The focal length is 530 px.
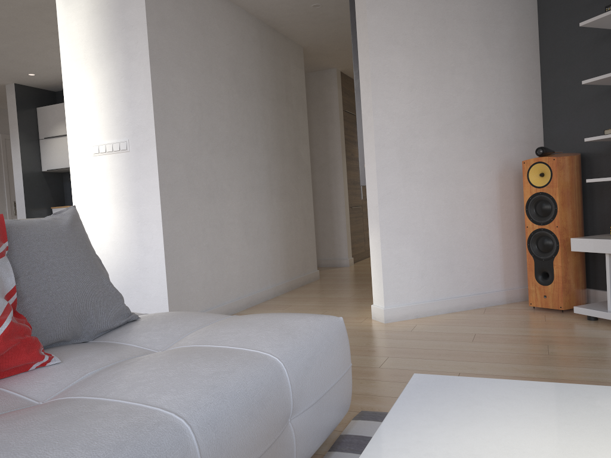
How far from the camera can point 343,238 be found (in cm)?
672

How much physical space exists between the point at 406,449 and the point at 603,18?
3246 mm

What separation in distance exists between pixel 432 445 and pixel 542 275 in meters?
3.09

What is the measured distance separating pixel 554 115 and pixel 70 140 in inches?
135

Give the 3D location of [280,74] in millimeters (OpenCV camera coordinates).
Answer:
(-239, -1496, 5112)

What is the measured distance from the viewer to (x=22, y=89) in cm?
643

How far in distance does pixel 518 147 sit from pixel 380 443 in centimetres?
353

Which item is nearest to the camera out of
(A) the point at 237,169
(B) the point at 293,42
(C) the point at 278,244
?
(A) the point at 237,169

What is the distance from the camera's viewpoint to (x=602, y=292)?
3564 mm

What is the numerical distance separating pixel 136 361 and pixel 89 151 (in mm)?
2629

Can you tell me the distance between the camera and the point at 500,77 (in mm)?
3791

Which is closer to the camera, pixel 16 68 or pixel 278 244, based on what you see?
pixel 278 244

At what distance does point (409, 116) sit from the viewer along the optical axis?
3517mm

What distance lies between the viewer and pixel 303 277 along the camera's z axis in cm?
536

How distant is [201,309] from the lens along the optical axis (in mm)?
3746

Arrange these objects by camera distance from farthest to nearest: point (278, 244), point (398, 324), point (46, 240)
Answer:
point (278, 244), point (398, 324), point (46, 240)

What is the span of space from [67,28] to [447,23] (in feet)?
8.51

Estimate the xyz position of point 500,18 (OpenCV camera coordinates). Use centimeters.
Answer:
(140, -151, 378)

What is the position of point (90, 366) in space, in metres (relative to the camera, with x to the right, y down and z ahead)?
(-0.55, 0.35, 1.36)

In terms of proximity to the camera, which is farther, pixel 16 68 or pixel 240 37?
pixel 16 68

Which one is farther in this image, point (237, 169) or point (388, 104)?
point (237, 169)

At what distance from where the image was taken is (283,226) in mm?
5015

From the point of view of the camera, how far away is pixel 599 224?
3560 mm
